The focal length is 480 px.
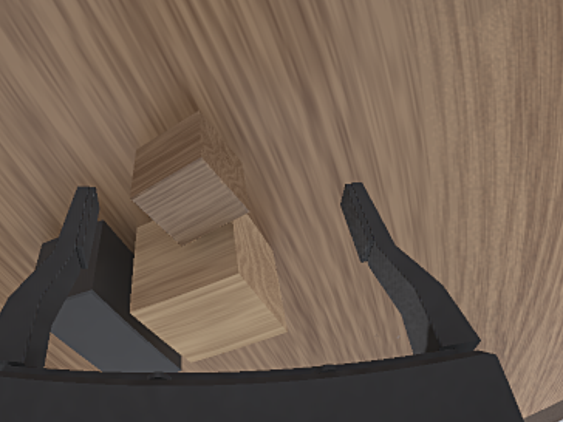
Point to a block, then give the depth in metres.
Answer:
[107,313], 0.185 metres

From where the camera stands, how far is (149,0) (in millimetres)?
143

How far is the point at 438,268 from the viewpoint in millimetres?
272

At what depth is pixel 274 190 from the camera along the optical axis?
20.9 centimetres

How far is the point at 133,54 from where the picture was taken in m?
0.155

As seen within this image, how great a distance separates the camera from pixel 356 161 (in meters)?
0.206

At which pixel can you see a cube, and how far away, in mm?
(208,289), 174 mm

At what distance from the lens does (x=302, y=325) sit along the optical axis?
0.945ft

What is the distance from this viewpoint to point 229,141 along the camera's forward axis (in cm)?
18.8

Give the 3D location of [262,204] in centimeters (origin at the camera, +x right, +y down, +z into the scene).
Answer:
(-0.9, -0.3, 21.4)

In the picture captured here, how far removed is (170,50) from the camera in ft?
0.514
